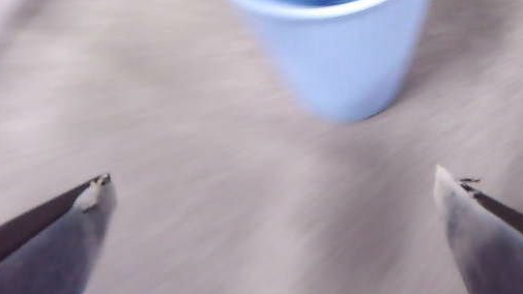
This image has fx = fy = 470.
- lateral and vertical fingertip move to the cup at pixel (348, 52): Right: 2.5 centimeters; up: 2.7 centimeters
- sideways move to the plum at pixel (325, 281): No plum in this image
